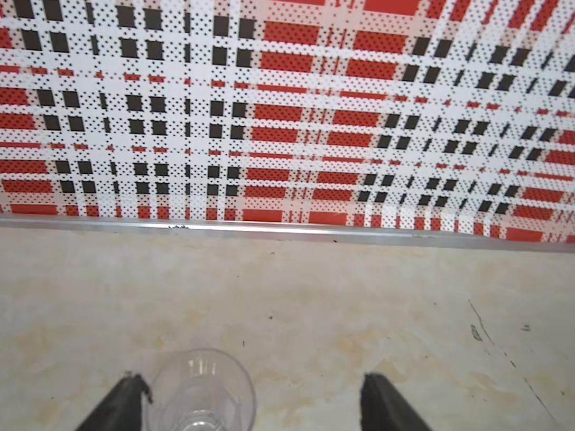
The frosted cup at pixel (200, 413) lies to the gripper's left.
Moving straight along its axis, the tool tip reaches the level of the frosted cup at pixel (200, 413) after 15.3 cm.
